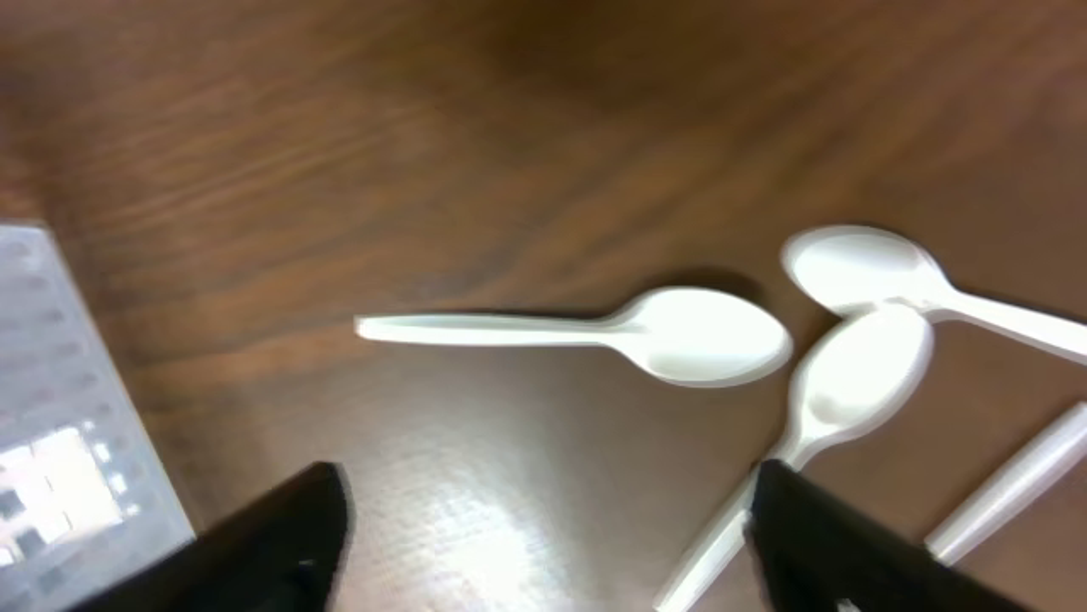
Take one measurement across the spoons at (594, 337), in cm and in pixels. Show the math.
Physical span ≈ 17.7 cm
Edges: (362, 337), (790, 337)
Apparent span = 790 - 362 = 428 px
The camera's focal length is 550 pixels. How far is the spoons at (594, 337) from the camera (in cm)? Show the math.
Depth = focal length * physical span / apparent span = 550 * 17.7 / 428 = 22.7 cm
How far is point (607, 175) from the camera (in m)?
0.220
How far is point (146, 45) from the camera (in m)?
0.211
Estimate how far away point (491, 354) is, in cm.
23.0
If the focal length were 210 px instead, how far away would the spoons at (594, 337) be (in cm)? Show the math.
Depth = focal length * physical span / apparent span = 210 * 17.7 / 428 = 8.7 cm
